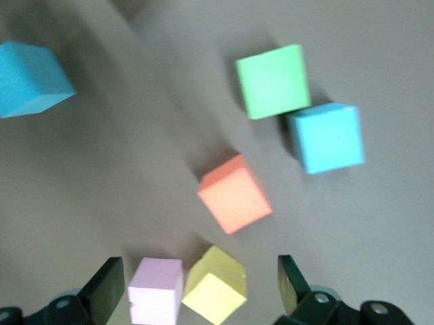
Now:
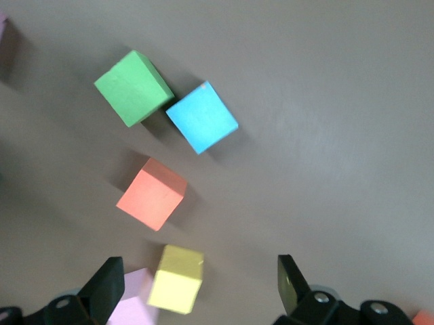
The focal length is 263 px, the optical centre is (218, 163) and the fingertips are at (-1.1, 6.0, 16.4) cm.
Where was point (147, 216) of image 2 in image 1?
[225, 215]
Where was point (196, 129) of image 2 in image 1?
[320, 150]
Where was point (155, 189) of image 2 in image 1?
[247, 193]
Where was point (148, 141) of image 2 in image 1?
[247, 139]
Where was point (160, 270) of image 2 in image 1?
[210, 273]
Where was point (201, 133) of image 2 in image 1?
[322, 155]
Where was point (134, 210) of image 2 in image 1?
[215, 205]
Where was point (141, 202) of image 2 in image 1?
[225, 200]
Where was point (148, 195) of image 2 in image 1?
[236, 195]
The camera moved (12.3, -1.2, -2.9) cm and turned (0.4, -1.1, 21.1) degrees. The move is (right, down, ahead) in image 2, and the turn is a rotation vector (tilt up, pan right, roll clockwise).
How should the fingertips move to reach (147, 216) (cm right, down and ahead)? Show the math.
Same point in image 1: (225, 215)
Lens distortion: small
With the camera's turn undone = (225, 215) rotated by (-0.4, 1.1, -21.1) degrees = (249, 210)
Disparity in x = 249 - 147 = 102 px
Pixels from centre = 249 - 218 = 31 px
Depth = (focal length · move right - pixels from centre · move ahead) / disparity = (263 · 12.3 - 31 · (-2.9)) / 102 = (3234.9 - (-89.9)) / 102 = 3324.8 / 102 = 32.6 cm
Right of the camera = (x - centre x) · depth / focal length = (147 - 218) · 32.6 / 263 = -8.8 cm
Down from the camera = (y - centre y) · depth / focal length = (216 - 163) · 32.6 / 263 = 6.6 cm
Offset = (right, down, depth) - fingertips = (-8.8, 6.6, 32.6) - (-1.1, 6.0, 16.4) = (-7.7, 0.6, 16.2) cm
Is that point where the fingertips would close? no
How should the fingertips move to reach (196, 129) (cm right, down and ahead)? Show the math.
Same point in image 1: (320, 150)
Lens distortion: small
With the camera's turn undone = (320, 150) rotated by (-0.4, 1.1, -21.1) degrees = (314, 115)
Disparity in x = 314 - 196 = 118 px
Pixels from centre = 314 - 218 = 96 px
Depth = (focal length · move right - pixels from centre · move ahead) / disparity = (263 · 12.3 - 96 · (-2.9)) / 118 = (3234.9 - (-278.4)) / 118 = 3513.3 / 118 = 29.8 cm
Right of the camera = (x - centre x) · depth / focal length = (196 - 218) · 29.8 / 263 = -2.5 cm
Down from the camera = (y - centre y) · depth / focal length = (129 - 163) · 29.8 / 263 = -3.9 cm
Offset = (right, down, depth) - fingertips = (-2.5, -3.9, 29.8) - (-1.1, 6.0, 16.4) = (-1.4, -9.9, 13.4) cm
Is that point where the fingertips would close? no
